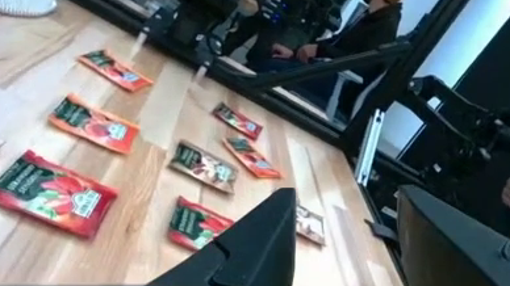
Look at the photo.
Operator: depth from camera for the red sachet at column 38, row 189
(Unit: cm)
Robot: 30.8 centimeters
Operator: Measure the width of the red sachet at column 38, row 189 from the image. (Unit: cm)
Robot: 7.4 centimeters
